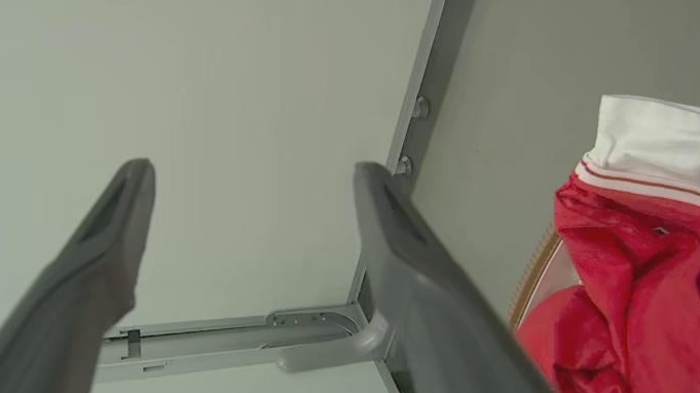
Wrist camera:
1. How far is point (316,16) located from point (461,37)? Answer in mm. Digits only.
245
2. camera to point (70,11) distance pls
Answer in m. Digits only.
0.533
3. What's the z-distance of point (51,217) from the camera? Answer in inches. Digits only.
26.8
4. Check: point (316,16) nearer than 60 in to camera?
Yes.
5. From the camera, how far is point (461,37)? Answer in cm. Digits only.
78.7
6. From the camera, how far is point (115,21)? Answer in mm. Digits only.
560
